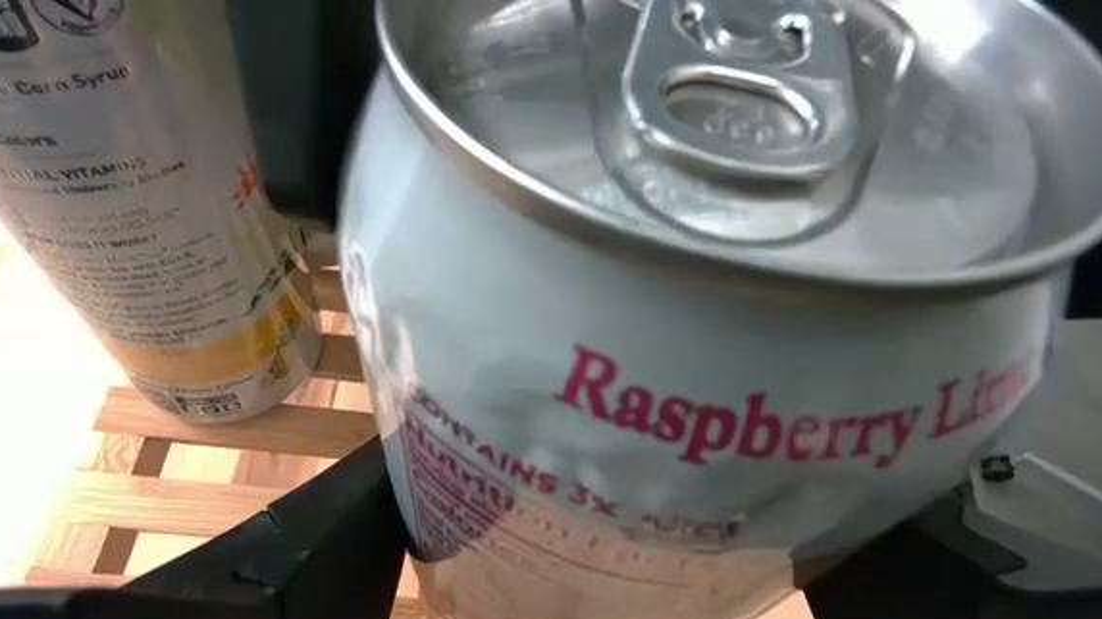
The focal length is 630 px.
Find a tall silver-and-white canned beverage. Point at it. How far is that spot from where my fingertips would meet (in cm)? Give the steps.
Where the fingertips would meet: pixel (595, 462), depth ≈ 11.0 cm
Tall silver-and-white canned beverage: pixel (723, 218), depth ≈ 5.6 cm
Ahead = object depth - fingertip depth = 5.6 - 11.0 = -5.4 cm
Right of the fingertips ≈ 0.7 cm
Down from the fingertips ≈ -3.1 cm
Total distance = √(ahead² + right² + down²) = √((-5.4)² + 0.7² + (-3.1)²) = 6.3 cm
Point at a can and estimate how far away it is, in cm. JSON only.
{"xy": [81, 116], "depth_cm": 9.8}
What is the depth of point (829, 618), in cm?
8.7
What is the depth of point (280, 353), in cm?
17.5
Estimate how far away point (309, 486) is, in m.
0.082
